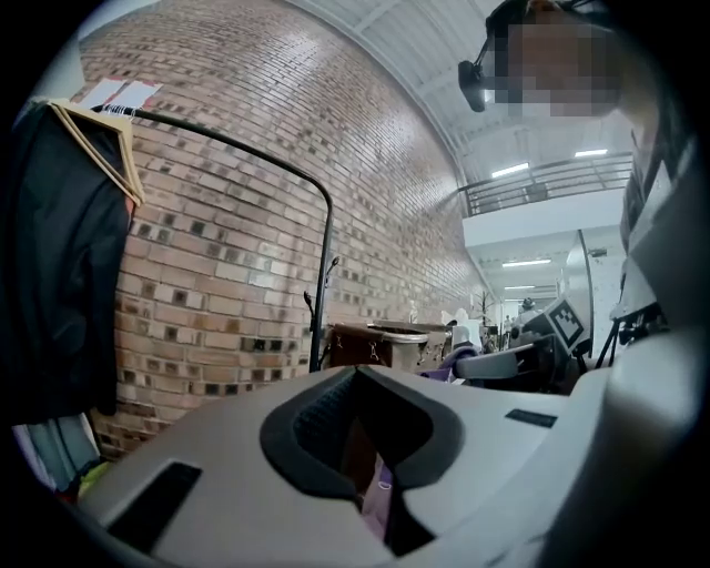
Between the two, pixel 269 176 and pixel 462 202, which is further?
pixel 462 202

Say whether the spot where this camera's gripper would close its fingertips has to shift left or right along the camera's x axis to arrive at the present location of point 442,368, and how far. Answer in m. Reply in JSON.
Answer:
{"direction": "right", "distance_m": 0.114}

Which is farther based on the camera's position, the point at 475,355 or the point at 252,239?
the point at 252,239

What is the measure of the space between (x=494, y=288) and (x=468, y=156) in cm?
404.3

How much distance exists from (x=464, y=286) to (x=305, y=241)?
2.900 m

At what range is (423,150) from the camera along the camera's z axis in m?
1.999

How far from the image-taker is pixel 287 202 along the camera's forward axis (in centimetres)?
67.9

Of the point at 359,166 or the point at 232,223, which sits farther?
the point at 359,166

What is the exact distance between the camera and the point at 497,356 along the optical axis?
153 mm

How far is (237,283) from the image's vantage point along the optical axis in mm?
537

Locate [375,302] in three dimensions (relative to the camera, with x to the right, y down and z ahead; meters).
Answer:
(0.122, 0.115, 1.023)

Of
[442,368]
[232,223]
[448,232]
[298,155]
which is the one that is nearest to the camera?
[442,368]

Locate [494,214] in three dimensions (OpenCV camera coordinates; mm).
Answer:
(2732, -1369, 2616)

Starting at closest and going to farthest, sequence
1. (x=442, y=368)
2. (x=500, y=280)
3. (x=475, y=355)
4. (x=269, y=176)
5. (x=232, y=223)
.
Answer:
(x=475, y=355) → (x=442, y=368) → (x=232, y=223) → (x=269, y=176) → (x=500, y=280)

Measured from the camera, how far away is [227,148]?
1.595 feet

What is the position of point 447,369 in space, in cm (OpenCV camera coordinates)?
(12.7, 12.0, 20.1)

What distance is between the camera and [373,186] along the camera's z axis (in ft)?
3.597

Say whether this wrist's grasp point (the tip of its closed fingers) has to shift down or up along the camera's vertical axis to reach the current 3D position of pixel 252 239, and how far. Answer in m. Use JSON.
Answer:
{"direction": "up", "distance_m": 0.227}

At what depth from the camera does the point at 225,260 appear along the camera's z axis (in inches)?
20.07

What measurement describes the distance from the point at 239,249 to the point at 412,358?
2.389 feet

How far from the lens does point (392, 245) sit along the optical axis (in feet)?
3.906

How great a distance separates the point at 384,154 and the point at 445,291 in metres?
1.647

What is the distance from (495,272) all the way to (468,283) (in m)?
2.109

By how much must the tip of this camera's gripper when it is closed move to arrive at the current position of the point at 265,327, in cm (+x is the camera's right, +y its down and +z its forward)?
(-35.6, 11.7, 48.2)

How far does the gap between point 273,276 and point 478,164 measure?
19.718 ft

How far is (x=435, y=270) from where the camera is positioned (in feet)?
5.692

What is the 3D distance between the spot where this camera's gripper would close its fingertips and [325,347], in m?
0.716
